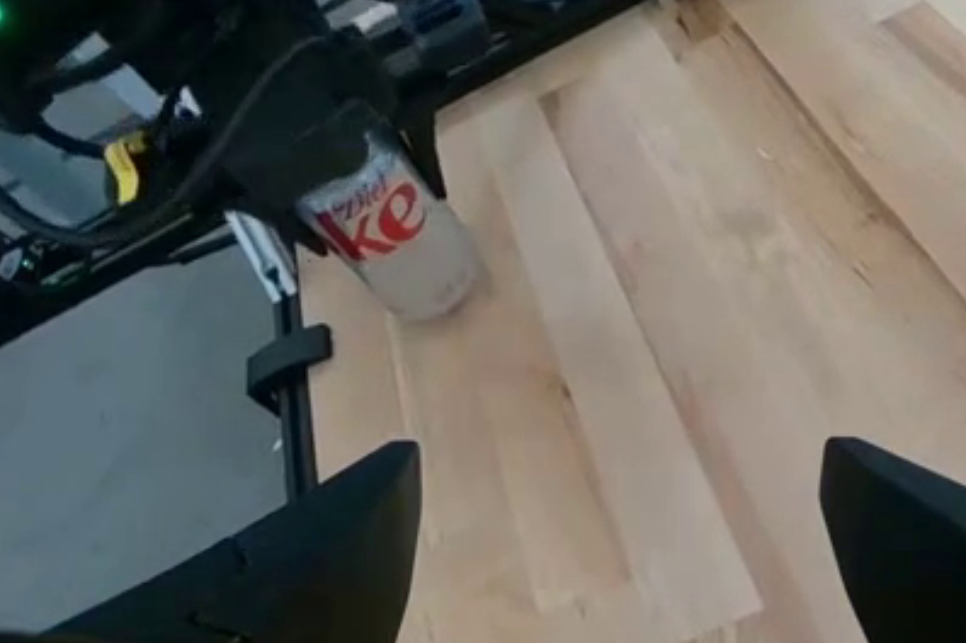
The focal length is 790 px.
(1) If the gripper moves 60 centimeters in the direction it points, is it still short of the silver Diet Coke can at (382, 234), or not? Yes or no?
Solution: no
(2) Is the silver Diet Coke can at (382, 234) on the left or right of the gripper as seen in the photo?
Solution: From what I can see, left.
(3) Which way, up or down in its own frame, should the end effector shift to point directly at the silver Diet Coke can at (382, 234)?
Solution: The gripper should go down.
